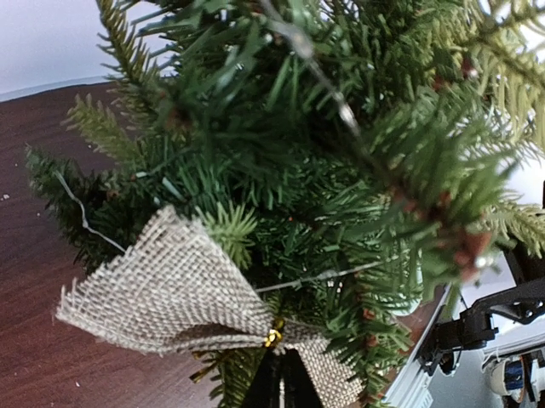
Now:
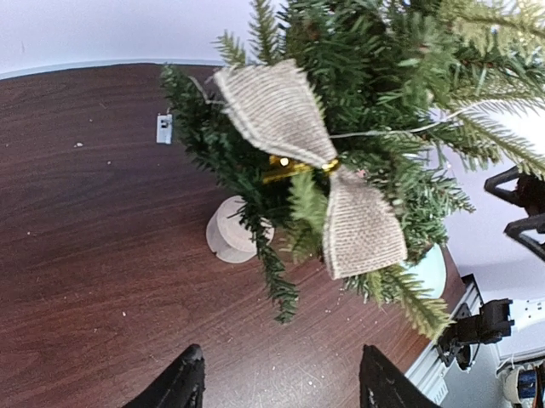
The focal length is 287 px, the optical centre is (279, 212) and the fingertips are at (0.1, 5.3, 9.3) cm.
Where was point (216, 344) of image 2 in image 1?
[178, 403]
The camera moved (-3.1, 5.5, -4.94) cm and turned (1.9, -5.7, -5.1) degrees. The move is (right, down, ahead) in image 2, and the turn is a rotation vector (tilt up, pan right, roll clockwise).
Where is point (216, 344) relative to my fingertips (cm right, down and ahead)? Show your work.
In image 1: (178, 403)
Lens distortion: too large to triangulate
Estimated depth ≈ 31.2 cm
Right of the camera ≈ -7.5 cm
Down from the camera ≈ 15.8 cm
From the fingertips = (right, down, depth) - fingertips = (-7.5, 15.8, 31.2) - (0.1, 5.3, 9.3) = (-7.6, 10.5, 21.9) cm
Between the fingers? no
